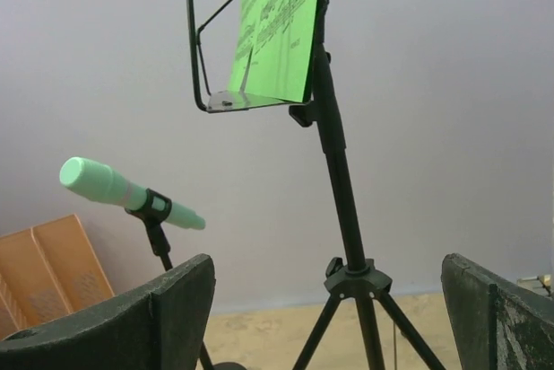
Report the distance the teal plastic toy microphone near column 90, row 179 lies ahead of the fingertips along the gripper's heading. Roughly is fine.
Approx. 9 inches.
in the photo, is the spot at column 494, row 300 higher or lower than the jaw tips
Lower.
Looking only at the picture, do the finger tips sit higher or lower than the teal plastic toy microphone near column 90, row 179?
Lower.
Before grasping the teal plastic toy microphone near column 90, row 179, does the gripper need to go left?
Yes.
